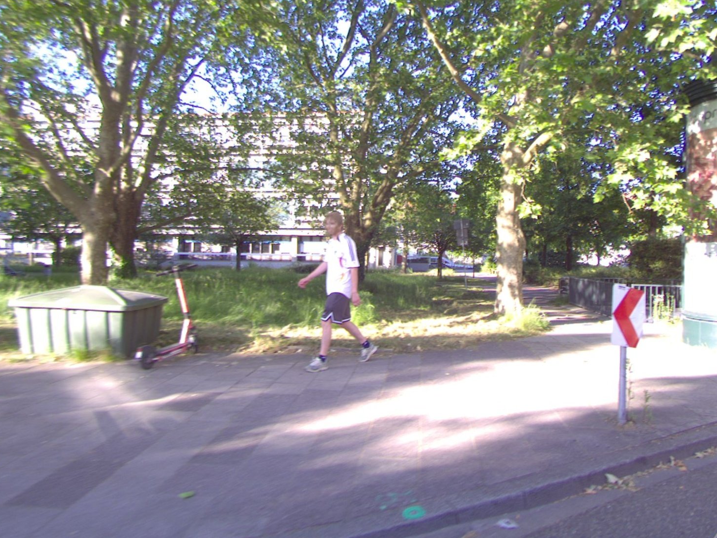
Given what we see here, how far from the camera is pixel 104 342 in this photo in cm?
645

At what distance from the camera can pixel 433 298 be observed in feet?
51.6

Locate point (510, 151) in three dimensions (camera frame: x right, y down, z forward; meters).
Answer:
(3.28, -2.42, 10.34)

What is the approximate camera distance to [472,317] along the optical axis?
10.8 meters

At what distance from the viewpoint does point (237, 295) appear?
10.8 metres

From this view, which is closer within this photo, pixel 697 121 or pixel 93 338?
pixel 93 338

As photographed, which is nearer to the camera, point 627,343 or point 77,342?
point 77,342

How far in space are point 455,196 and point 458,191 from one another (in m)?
0.57

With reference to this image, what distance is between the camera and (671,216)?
676cm

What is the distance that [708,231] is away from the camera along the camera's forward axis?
26.0ft

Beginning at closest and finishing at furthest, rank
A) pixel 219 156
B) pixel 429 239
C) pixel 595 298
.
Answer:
1. pixel 595 298
2. pixel 219 156
3. pixel 429 239

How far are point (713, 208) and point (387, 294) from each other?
32.4 feet

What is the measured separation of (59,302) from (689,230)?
9.04 metres

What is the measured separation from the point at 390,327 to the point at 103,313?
4.61m

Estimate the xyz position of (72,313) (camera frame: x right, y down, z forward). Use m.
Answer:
(-3.74, 0.56, 6.51)

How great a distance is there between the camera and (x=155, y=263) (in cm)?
5127

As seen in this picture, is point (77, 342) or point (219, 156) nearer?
point (77, 342)

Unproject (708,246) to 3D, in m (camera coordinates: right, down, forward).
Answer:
(5.81, -0.36, 7.89)

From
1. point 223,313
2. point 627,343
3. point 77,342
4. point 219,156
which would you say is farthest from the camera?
point 219,156

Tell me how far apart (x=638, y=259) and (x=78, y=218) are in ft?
57.2

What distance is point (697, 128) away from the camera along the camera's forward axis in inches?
317

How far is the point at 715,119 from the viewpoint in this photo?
7760 mm

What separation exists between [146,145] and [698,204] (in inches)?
815
